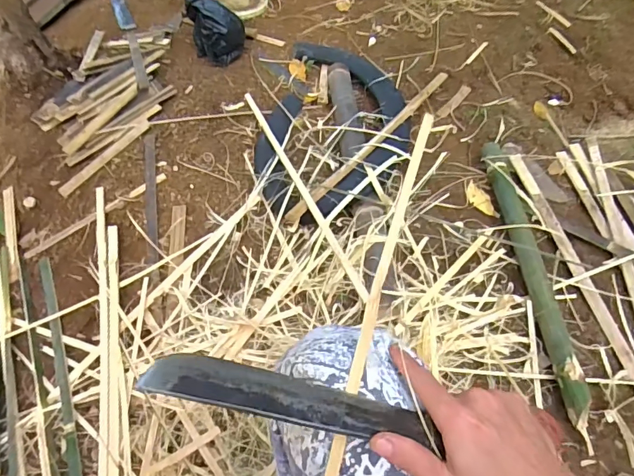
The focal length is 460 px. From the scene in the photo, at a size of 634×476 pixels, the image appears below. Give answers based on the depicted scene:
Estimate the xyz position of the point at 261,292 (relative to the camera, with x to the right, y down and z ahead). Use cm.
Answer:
(-10.9, 10.6, 90.6)

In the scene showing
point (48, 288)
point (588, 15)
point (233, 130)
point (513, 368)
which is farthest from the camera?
point (588, 15)

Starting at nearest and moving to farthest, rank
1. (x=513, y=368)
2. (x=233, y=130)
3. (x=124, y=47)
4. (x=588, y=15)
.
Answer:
(x=513, y=368)
(x=233, y=130)
(x=124, y=47)
(x=588, y=15)

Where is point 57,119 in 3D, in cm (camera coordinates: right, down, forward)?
(-60.4, -27.7, 107.7)

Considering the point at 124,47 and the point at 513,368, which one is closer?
the point at 513,368

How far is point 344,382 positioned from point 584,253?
0.732 metres

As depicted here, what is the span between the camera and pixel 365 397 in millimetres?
367

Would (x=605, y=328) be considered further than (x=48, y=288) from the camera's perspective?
No

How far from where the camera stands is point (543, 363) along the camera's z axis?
30.82 inches

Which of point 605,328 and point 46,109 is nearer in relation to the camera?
point 605,328

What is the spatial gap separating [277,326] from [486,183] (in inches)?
22.14

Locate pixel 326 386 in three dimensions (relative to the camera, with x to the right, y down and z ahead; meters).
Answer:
(0.007, 0.117, 0.364)

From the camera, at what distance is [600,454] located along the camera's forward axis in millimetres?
712

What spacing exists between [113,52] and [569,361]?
1.281 metres

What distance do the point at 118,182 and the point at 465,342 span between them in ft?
2.627

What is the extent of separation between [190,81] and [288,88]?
262mm

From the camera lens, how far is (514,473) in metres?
0.321

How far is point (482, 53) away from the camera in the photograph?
1334 millimetres

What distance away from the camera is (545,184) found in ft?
3.391

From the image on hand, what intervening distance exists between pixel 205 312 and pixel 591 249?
0.753 m

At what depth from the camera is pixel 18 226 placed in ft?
3.304

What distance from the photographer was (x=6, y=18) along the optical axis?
1012 millimetres

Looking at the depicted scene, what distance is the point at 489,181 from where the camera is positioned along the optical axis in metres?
1.026
